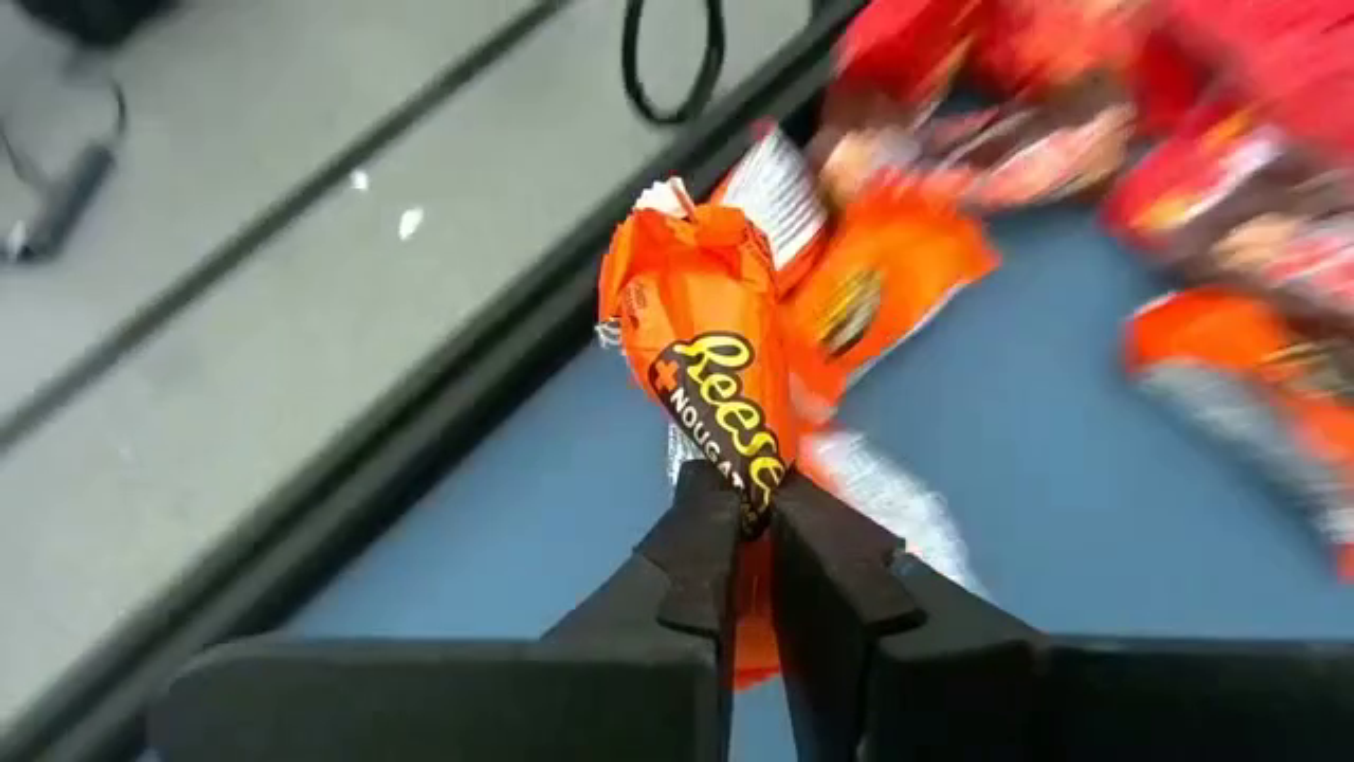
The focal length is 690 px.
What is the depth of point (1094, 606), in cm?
15.0
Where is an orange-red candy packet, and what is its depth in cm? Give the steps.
Position in the image: (910, 252)
Opposite edges: (826, 250), (904, 337)
Size in the image = √((904 - 826)² + (337 - 250)²) = 117 px
True size ≈ 3.0 cm
Distance from the camera = focal length · true size / size in the image = 690 · 3.0 / 117 = 17.7 cm
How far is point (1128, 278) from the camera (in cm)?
17.9
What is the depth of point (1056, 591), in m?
0.152
